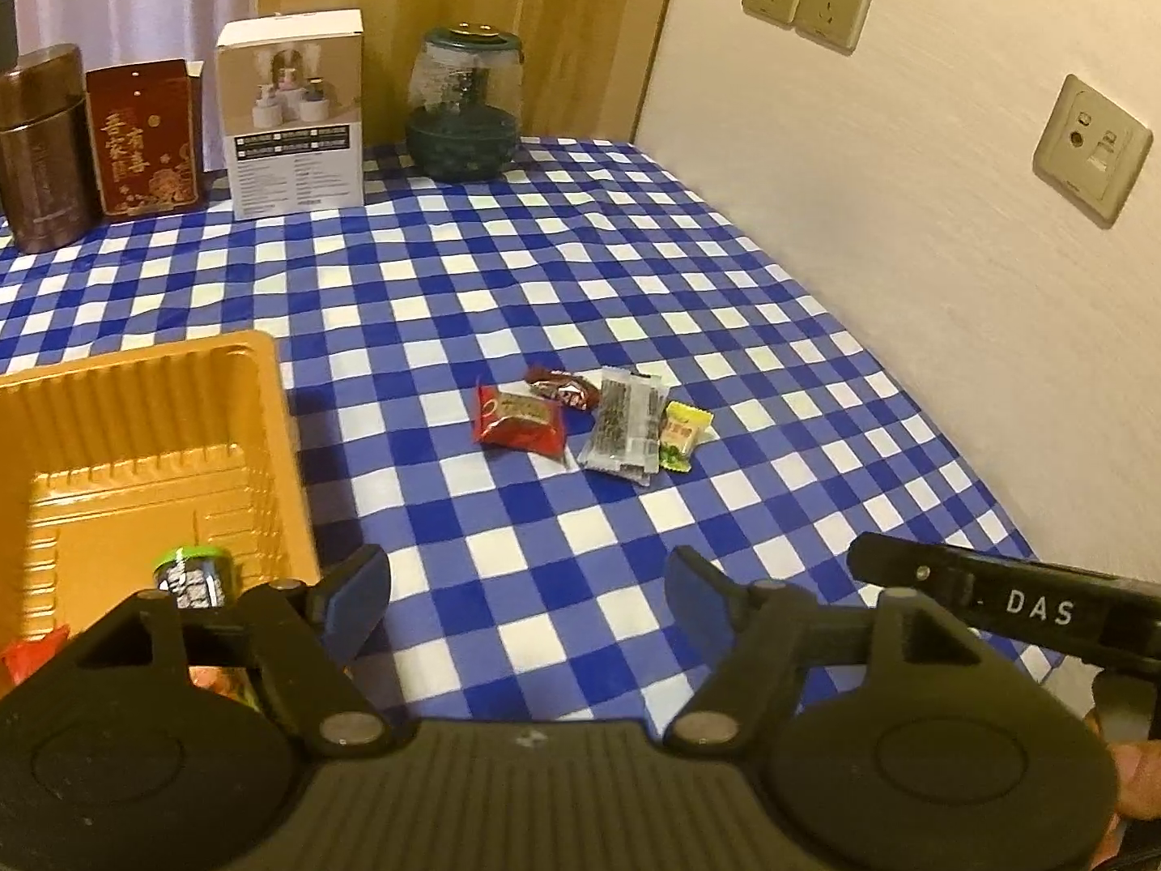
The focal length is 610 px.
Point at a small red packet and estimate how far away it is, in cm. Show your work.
Pixel: (512, 420)
Edges: (475, 412), (565, 430)
Apparent size = √((565 - 475)² + (430 - 412)²) = 92 px
Physical size ≈ 5.6 cm
Distance = focal length · physical size / apparent size = 610 · 5.6 / 92 = 37.1 cm
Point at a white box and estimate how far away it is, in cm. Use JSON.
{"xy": [287, 72], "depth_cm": 44.2}
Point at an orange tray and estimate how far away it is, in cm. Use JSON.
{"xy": [75, 471], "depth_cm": 30.3}
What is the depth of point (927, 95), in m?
0.391
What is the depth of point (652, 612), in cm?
31.0
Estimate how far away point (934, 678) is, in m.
0.059
